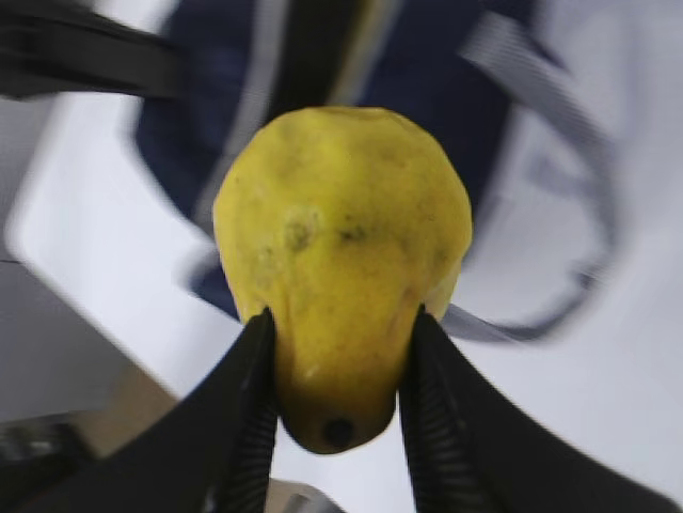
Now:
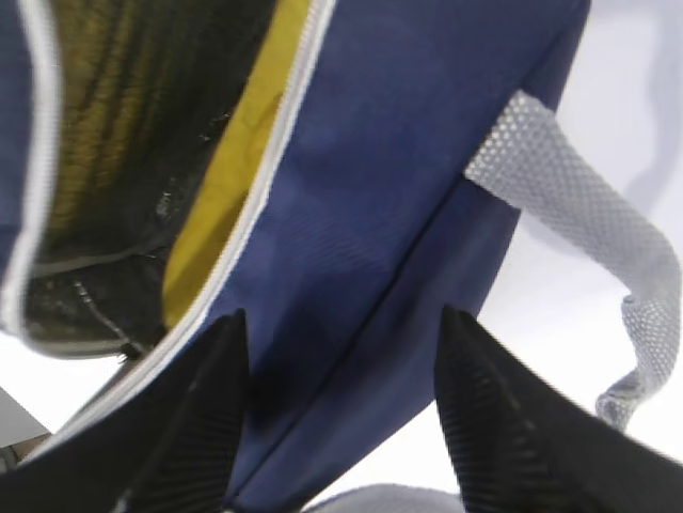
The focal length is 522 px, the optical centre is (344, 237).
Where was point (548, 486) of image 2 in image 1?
on the gripper
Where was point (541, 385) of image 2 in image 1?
on the gripper
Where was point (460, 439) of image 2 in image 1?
on the gripper
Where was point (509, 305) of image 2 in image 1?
[538, 268]
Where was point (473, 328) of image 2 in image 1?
on the gripper
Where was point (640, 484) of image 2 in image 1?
on the gripper
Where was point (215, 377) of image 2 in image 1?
on the gripper
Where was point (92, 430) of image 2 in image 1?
on the gripper
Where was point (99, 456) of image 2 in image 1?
on the gripper
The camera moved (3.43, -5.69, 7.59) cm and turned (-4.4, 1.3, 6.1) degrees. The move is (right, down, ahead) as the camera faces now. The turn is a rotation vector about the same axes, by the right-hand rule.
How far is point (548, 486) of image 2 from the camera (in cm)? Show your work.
In image 1: it moves with the camera, so can't triangulate
Depth by eye ≈ 6.3 cm
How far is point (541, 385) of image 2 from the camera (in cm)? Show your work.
In image 1: it moves with the camera, so can't triangulate
Depth by eye ≈ 8.7 cm
